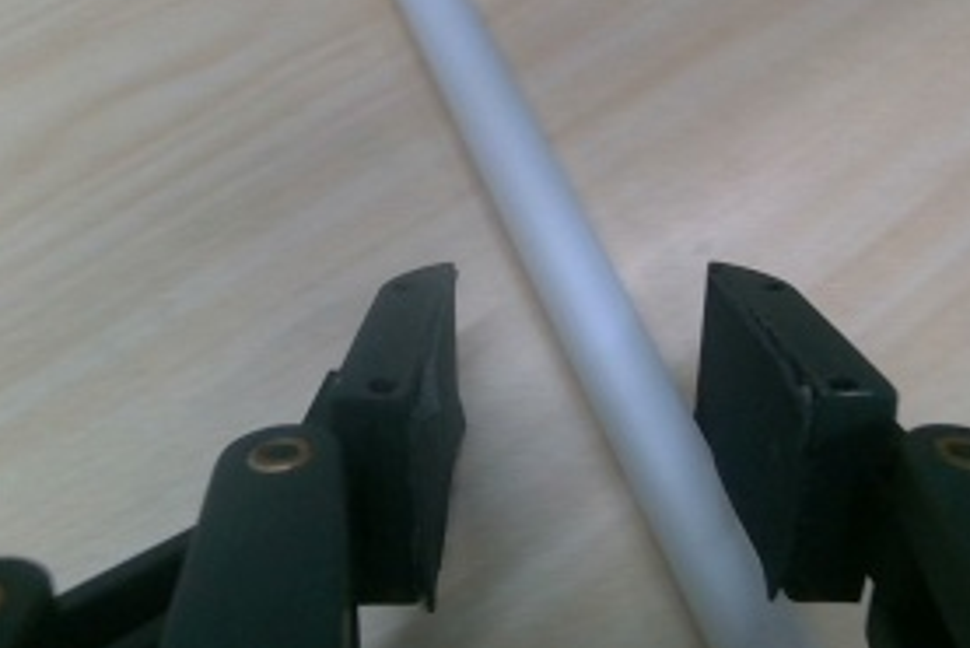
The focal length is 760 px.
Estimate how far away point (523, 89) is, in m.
0.140
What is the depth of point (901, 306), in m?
0.123
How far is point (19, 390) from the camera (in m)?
0.115
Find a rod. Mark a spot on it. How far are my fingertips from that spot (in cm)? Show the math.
Where the fingertips would meet: at (573, 331), depth: about 11.4 cm
Rod: at (555, 236), depth: about 12.5 cm
Ahead = object depth - fingertip depth = 12.5 - 11.4 = 1.1 cm
Right of the fingertips: about -0.2 cm
Down from the fingertips: about -1.5 cm
Straight-line distance = sqrt(ahead^2 + right^2 + down^2) = sqrt(1.1^2 + (-0.2)^2 + (-1.5)^2) = 1.9 cm
